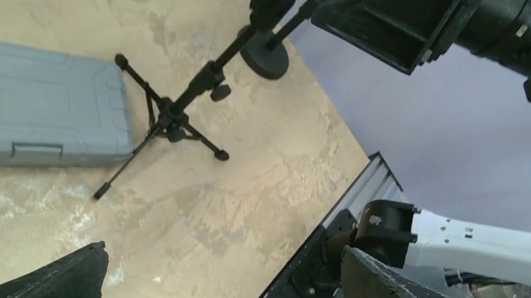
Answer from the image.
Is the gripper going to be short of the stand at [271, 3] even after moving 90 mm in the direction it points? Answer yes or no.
Yes.
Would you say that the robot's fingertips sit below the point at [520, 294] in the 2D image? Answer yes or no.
No.
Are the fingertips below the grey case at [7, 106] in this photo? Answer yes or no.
Yes.
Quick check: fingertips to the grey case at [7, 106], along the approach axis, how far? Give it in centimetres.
About 21.6 cm.
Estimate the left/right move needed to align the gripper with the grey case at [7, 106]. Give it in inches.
Left 8.4 in.
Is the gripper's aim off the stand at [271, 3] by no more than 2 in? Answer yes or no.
Yes.
